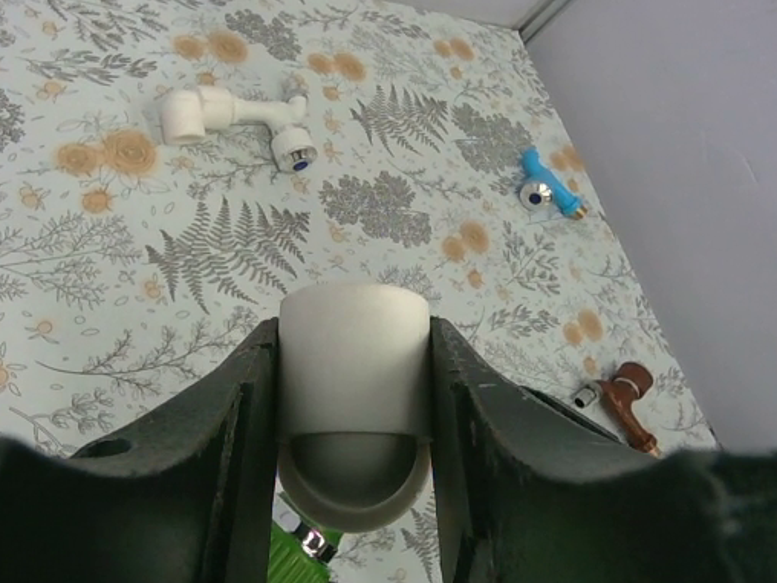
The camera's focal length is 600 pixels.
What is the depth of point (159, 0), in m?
0.576
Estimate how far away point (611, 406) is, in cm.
64.3
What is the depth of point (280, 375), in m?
0.130
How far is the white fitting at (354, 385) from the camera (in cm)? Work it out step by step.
Physical span ~ 5.2 cm
Opposite edges: (354, 285), (354, 533)
Span in pixels = 533 - 285 = 248 px
Distance = focal length * physical span / span in pixels = 600 * 5.2 / 248 = 12.6 cm
